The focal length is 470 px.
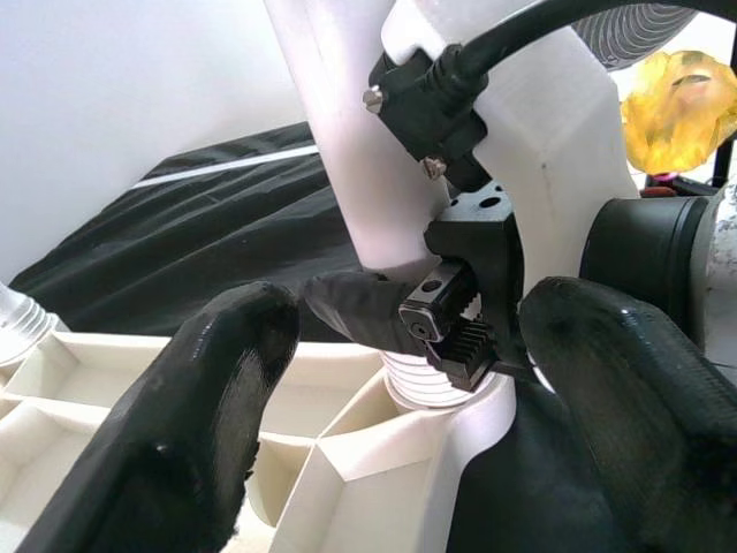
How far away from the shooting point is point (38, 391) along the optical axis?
0.316 m

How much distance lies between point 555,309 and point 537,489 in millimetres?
129

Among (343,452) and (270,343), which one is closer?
(270,343)

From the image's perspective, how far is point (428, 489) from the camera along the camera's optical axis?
0.605 ft

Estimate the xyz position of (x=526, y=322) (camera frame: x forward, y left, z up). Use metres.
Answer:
(0.099, -0.031, -0.011)

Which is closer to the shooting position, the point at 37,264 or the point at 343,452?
the point at 343,452

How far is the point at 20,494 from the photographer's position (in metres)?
0.260

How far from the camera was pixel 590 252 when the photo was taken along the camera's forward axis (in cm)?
11.5

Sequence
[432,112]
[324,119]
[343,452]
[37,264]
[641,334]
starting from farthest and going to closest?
[37,264] → [343,452] → [324,119] → [432,112] → [641,334]

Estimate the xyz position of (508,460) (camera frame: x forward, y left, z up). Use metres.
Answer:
(0.201, -0.055, -0.081)

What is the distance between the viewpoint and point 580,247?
4.57 inches

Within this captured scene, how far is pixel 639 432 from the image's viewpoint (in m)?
0.065

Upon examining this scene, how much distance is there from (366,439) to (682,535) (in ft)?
0.497

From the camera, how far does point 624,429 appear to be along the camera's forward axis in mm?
68

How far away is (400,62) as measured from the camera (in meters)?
0.101

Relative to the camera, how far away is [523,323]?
100mm

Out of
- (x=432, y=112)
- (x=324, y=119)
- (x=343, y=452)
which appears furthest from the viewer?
(x=343, y=452)

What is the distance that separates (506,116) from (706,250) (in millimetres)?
51

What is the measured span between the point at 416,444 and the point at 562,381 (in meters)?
0.125

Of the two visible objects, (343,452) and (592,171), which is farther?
(343,452)

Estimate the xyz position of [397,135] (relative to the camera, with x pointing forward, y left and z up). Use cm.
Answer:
(11.0, -0.4, 3.2)

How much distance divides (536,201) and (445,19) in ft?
0.141
